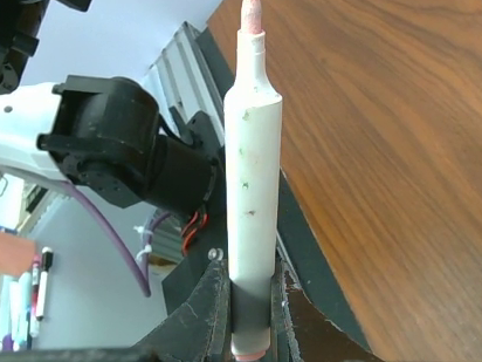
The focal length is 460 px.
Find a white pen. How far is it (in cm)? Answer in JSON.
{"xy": [253, 104], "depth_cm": 9.7}
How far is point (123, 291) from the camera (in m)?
0.495
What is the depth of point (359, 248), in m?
0.304
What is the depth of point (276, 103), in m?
0.098
